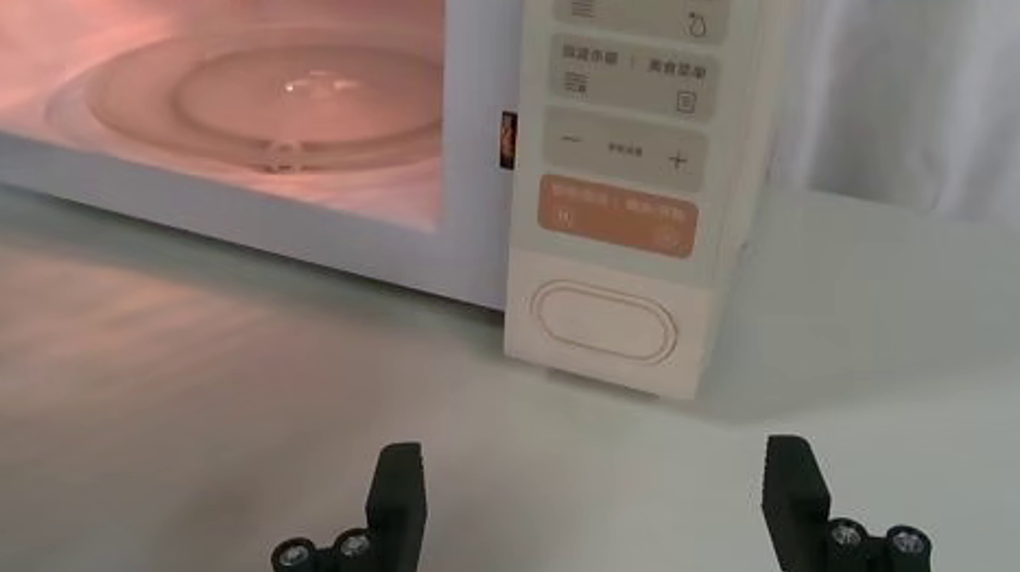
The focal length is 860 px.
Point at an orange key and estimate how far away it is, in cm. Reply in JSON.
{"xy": [619, 210], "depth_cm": 31.2}
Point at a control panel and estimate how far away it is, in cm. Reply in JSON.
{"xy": [599, 322], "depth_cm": 33.4}
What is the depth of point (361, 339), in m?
0.378
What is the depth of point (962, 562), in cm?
29.5
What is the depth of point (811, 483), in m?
0.157
